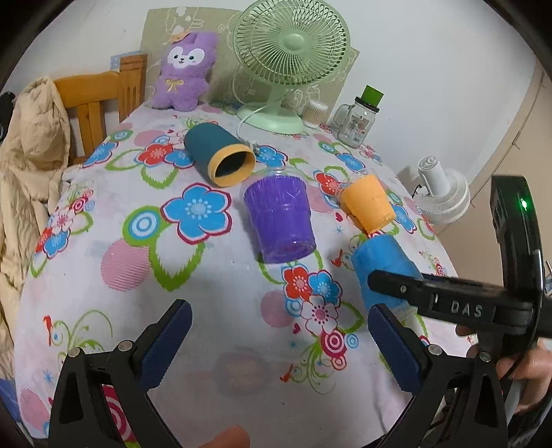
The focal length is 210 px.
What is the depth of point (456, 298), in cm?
8.6
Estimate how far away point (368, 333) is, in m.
0.20
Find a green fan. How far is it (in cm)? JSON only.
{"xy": [290, 62], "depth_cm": 28.0}
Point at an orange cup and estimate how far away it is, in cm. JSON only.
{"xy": [369, 203], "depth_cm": 27.3}
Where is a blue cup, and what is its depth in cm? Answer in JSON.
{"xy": [383, 265], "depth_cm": 17.2}
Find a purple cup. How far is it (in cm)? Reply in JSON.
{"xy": [281, 221], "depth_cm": 19.0}
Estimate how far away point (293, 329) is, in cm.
18.3
